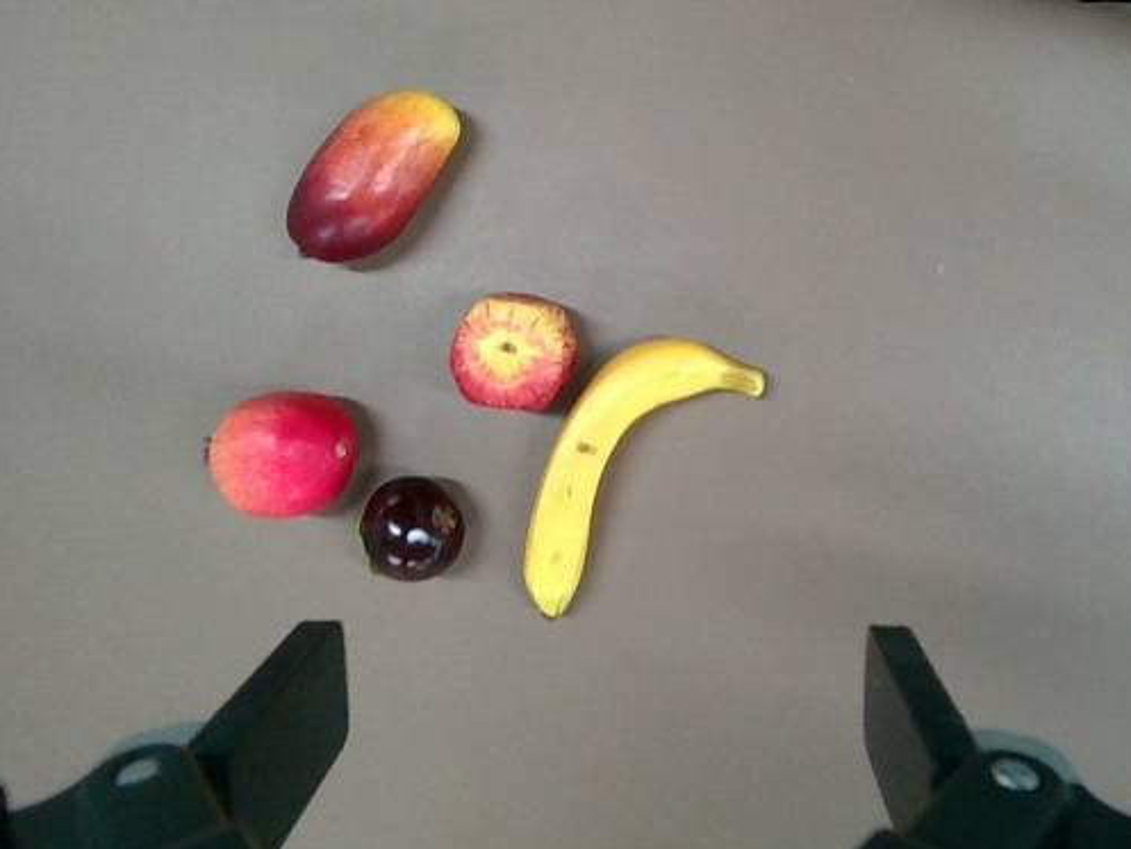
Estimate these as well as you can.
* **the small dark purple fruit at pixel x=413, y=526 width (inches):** 2.3
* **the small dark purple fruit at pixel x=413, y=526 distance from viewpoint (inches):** 19.7
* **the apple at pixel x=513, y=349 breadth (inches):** 2.7
